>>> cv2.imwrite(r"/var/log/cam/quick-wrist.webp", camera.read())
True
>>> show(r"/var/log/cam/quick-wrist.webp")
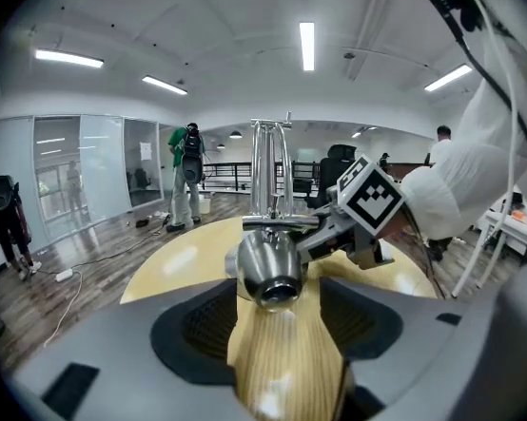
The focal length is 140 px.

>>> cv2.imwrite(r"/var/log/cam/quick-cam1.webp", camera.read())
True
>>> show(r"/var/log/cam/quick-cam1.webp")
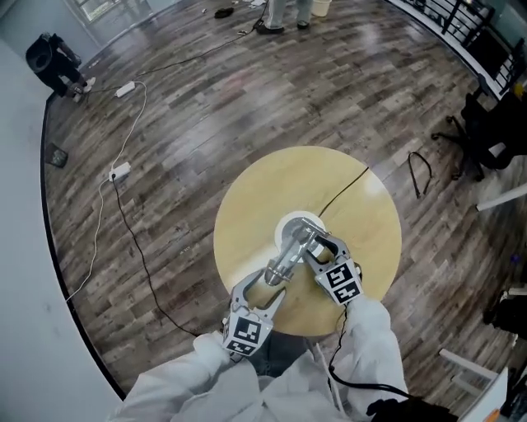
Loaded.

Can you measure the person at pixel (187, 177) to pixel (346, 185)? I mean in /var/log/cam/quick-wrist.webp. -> I'd say 217 centimeters.
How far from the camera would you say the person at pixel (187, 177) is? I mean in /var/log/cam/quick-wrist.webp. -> The camera is 192 centimeters from the person at pixel (187, 177).
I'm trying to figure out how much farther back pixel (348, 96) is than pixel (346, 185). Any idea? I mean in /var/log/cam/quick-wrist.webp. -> 250 centimeters more distance.
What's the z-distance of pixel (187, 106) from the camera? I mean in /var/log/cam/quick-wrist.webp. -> It's 400 centimeters away.
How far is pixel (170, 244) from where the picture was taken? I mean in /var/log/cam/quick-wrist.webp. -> Around 36 centimeters.
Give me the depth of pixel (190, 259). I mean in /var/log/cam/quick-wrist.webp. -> 30 centimeters, roughly.
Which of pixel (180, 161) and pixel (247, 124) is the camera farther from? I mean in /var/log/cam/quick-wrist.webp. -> pixel (247, 124)
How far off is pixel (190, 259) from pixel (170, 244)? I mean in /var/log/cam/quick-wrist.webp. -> roughly 11 centimeters
